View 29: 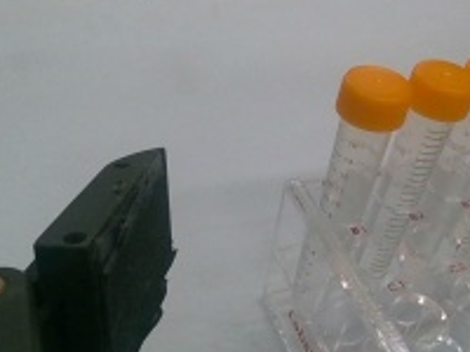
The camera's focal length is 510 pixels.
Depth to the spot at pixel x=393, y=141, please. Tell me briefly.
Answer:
Maybe 164 mm.
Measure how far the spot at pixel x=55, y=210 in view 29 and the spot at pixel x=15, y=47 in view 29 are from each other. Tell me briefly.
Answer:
Around 162 mm, point to point.
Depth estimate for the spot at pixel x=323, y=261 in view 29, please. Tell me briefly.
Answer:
It's roughly 180 mm from the lens.
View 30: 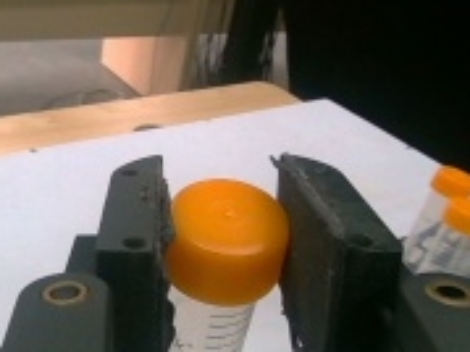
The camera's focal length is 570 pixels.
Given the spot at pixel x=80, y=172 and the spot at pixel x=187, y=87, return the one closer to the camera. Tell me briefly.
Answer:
The spot at pixel x=80, y=172 is closer to the camera.
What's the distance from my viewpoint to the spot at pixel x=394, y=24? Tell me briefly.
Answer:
1367 mm.
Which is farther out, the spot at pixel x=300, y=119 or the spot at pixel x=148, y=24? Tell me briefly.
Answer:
The spot at pixel x=148, y=24 is further.
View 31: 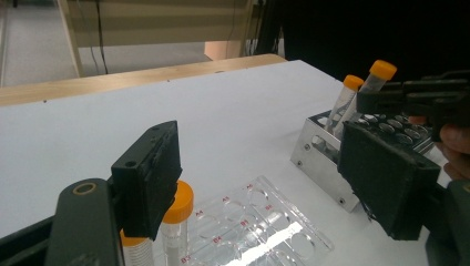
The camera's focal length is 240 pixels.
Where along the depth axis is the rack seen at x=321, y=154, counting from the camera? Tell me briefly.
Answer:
The camera is 291 mm from the rack seen at x=321, y=154.
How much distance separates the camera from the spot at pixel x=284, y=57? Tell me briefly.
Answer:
It's roughly 1620 mm from the lens.
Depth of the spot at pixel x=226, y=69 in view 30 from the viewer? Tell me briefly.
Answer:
1706 mm, roughly.
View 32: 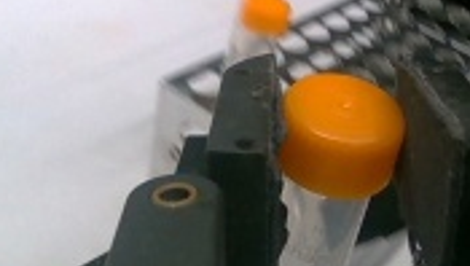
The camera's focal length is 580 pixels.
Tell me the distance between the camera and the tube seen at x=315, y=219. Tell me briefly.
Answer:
109 mm.
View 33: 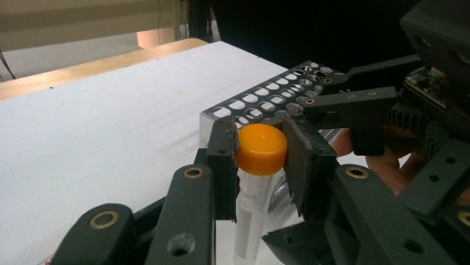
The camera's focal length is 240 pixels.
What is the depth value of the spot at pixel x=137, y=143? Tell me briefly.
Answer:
Roughly 301 mm from the viewpoint.
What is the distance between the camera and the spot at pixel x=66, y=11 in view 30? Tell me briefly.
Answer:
1623 mm.
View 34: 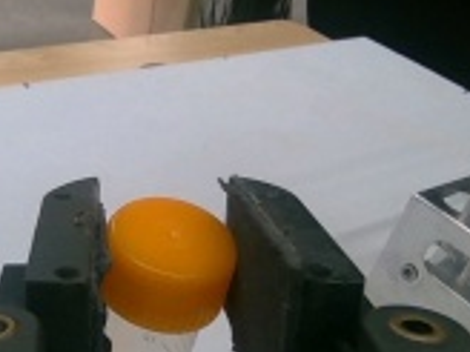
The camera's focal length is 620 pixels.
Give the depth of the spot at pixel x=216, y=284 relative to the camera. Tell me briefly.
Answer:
Somewhere near 101 mm.
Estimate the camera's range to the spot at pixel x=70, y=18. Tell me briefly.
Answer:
2347 mm.
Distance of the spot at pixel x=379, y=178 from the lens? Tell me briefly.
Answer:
The spot at pixel x=379, y=178 sits about 462 mm away.
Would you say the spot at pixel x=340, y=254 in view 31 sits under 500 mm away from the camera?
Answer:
Yep
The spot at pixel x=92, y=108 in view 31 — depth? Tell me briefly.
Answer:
It's about 363 mm away.
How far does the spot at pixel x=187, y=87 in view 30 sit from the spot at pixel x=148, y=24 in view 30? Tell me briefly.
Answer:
About 271 mm.
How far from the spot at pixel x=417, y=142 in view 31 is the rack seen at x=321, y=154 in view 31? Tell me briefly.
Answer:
It comes to 116 mm.
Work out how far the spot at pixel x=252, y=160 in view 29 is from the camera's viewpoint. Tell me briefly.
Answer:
296 mm, roughly.
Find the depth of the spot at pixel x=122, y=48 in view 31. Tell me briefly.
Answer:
2203 mm, roughly.
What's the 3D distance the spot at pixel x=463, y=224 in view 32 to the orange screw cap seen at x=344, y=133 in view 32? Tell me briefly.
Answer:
My estimate is 26 mm.
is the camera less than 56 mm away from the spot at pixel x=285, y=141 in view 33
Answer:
Nope
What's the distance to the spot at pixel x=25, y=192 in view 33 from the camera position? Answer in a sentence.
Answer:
The spot at pixel x=25, y=192 in view 33 sits about 232 mm away.
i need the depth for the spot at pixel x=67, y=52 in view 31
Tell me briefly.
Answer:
Maybe 2082 mm.
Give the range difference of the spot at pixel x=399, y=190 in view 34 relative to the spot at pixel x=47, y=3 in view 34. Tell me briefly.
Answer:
Just about -1976 mm.
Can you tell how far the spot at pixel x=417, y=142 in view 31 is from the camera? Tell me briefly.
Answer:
The depth is 288 mm.
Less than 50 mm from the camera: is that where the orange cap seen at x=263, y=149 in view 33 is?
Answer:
Nope
